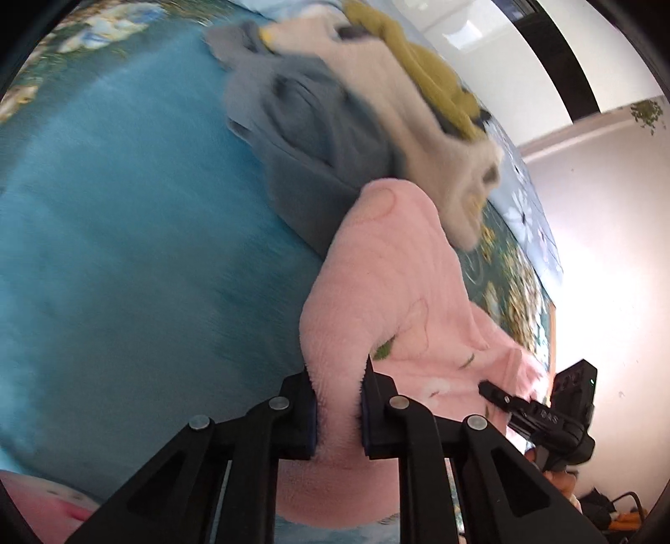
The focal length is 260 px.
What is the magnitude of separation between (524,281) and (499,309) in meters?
0.221

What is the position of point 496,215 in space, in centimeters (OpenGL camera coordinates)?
(34.6, 14.8, -45.6)

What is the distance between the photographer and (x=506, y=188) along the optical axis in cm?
43.2

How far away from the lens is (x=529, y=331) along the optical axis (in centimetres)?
46.7

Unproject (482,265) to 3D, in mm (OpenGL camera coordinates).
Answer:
(236, 30, -358)

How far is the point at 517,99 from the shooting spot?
0.881m

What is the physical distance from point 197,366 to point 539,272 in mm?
792

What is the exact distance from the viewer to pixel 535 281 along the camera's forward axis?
558 mm

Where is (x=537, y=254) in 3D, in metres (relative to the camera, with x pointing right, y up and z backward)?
(0.535, 0.080, -0.518)

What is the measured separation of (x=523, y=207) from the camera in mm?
477

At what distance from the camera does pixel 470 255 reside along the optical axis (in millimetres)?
337

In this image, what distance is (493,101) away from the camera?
3.150ft

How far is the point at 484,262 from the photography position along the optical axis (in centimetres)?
36.5

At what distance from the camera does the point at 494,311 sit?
1.166 ft
